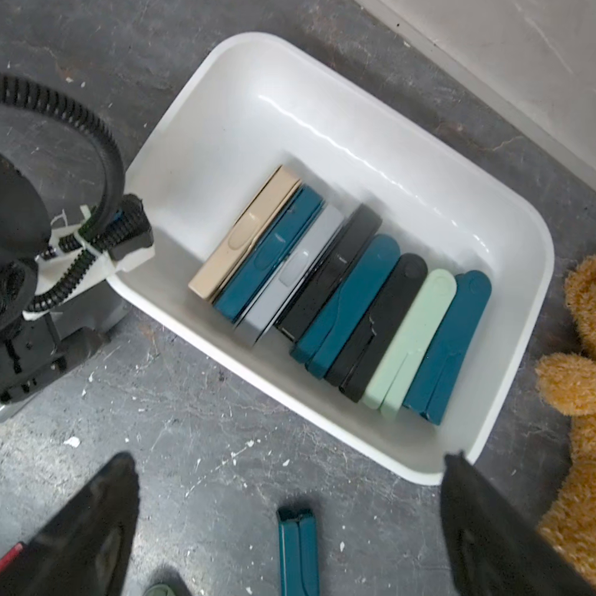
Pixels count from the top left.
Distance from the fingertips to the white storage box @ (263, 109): 353 millimetres.
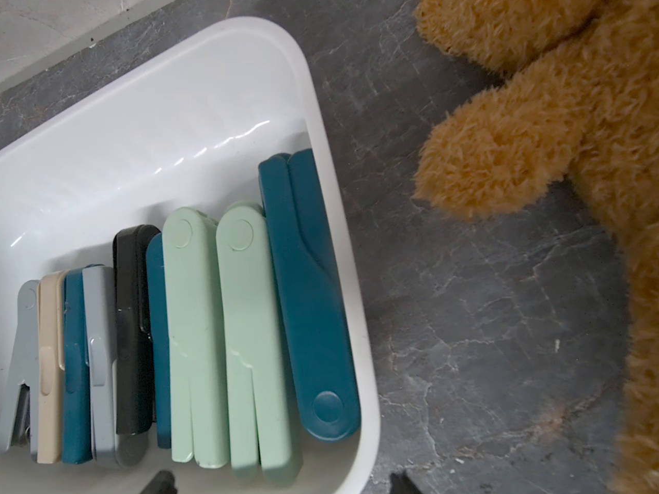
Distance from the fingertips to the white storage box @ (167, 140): 234 millimetres.
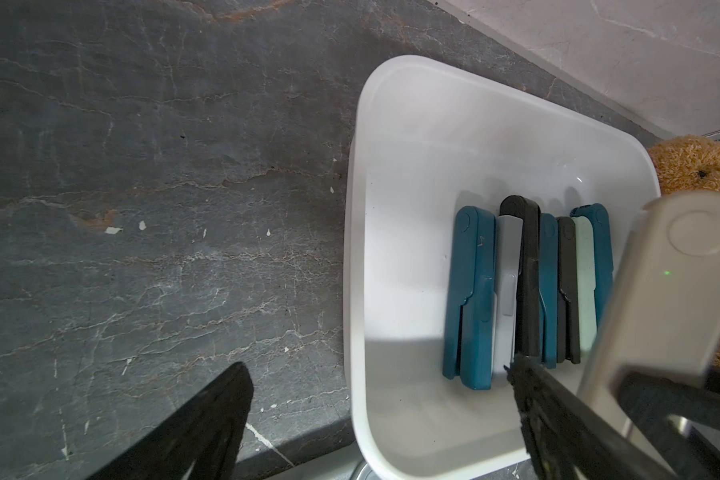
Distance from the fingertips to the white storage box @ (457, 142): 225 millimetres.
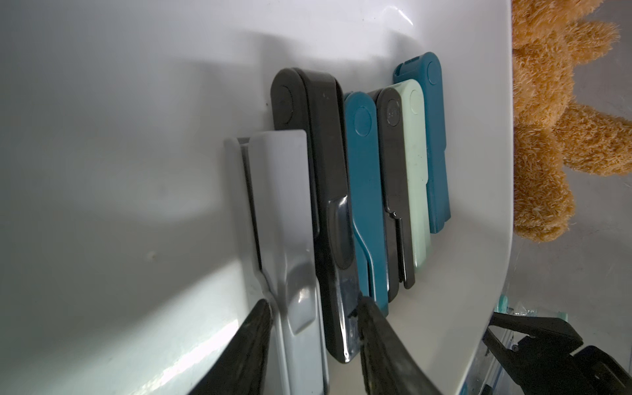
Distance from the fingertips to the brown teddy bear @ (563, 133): 370 millimetres.
